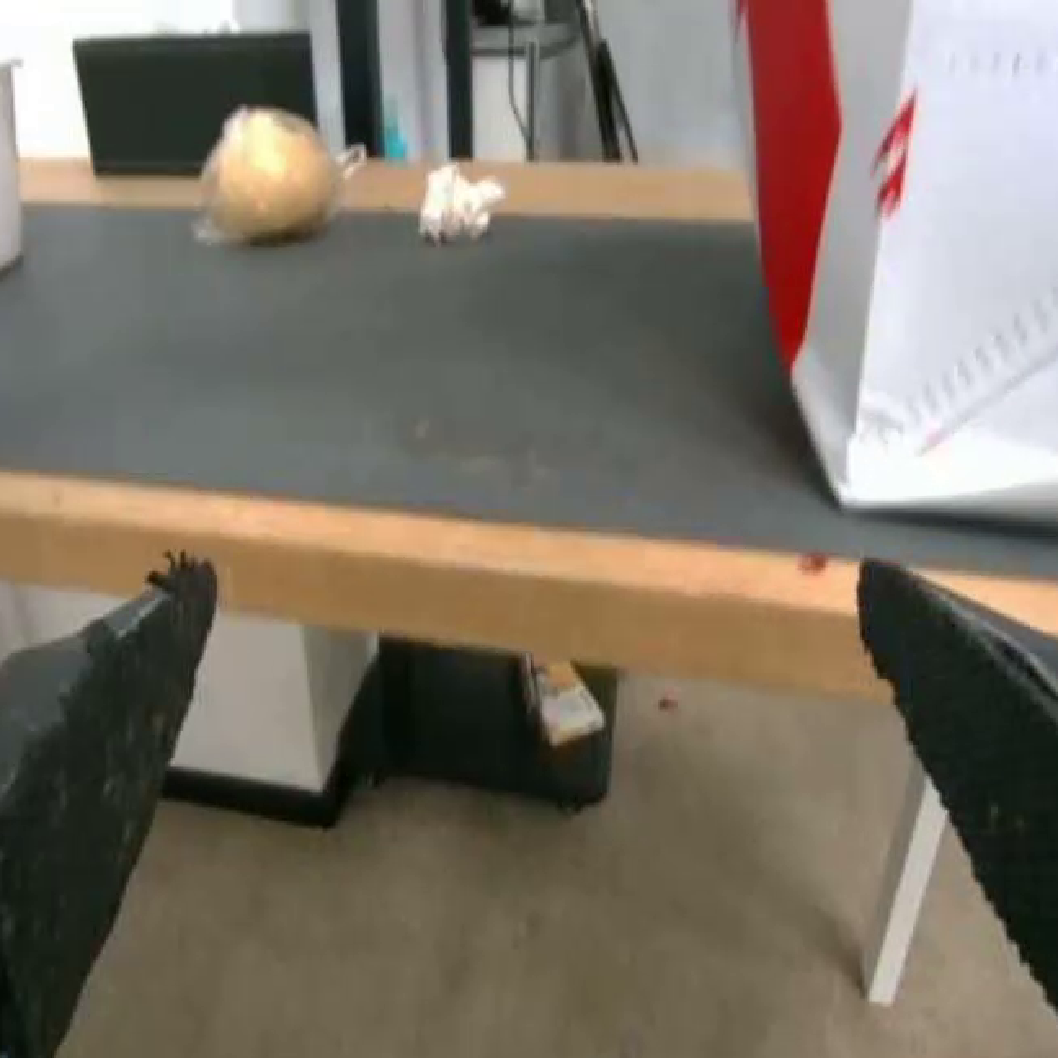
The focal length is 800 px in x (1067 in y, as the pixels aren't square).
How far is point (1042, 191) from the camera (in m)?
0.20
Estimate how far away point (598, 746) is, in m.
1.36
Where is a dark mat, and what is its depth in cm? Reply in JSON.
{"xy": [351, 377], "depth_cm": 35.5}
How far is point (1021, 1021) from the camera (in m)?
1.04
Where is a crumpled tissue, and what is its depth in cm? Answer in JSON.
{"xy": [461, 203], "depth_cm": 53.4}
